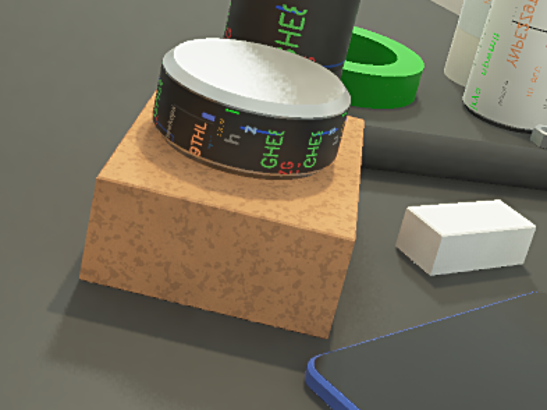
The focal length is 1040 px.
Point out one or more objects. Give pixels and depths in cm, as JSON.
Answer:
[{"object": "can", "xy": [530, 36], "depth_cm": 69.1}, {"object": "box", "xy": [464, 236], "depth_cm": 49.8}]

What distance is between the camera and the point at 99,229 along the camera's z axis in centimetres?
41.9

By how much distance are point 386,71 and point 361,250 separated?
0.740 ft

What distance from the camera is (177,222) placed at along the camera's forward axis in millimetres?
414

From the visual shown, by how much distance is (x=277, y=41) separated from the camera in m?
0.60

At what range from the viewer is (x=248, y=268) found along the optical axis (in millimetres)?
419

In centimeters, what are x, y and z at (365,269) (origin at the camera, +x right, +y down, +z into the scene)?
(4.3, 3.0, 49.2)

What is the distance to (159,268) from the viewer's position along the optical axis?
0.42 m

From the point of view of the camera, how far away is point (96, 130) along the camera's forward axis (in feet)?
1.86

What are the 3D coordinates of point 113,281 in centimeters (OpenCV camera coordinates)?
(-6.5, 3.1, 42.8)

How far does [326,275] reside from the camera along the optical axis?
417 mm

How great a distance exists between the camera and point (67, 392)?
36.5cm
